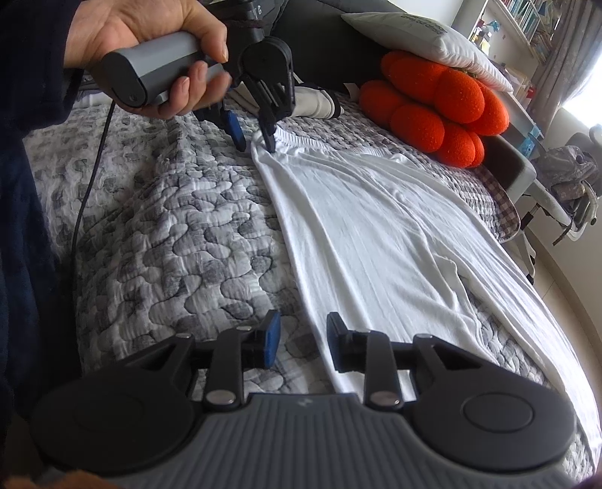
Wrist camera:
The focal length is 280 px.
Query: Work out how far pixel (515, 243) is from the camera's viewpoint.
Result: 1392 mm
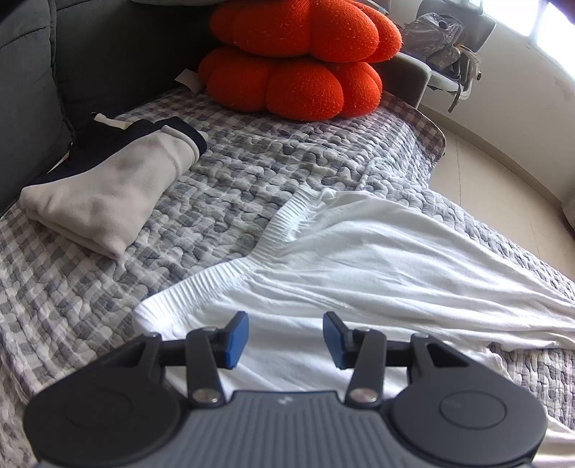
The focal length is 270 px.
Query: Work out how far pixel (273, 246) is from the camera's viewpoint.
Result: 235 mm
